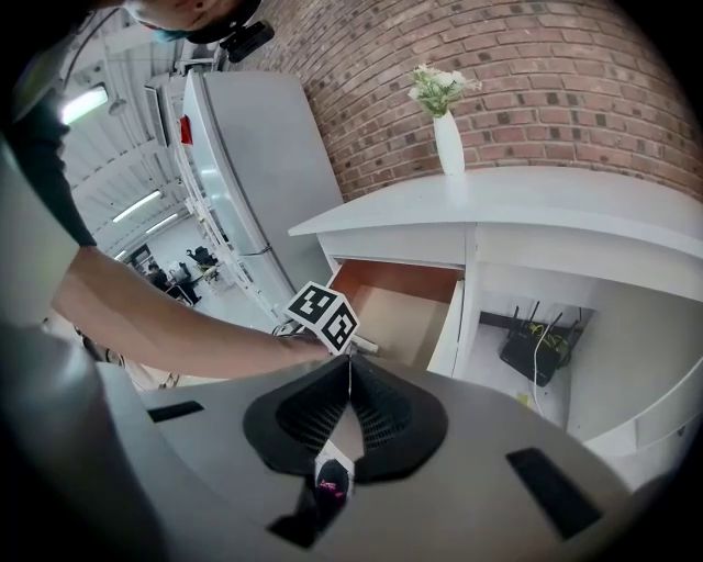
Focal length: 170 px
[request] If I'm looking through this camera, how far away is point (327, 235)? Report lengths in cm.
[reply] 35.7 cm
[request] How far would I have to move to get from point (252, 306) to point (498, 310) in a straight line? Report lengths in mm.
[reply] 2713 mm
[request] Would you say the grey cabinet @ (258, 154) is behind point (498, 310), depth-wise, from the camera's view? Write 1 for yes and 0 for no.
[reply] 0
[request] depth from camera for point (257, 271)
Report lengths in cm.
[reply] 79.8 cm
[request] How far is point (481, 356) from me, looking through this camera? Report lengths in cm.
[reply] 68.3 cm
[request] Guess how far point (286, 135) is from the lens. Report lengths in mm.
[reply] 590 mm
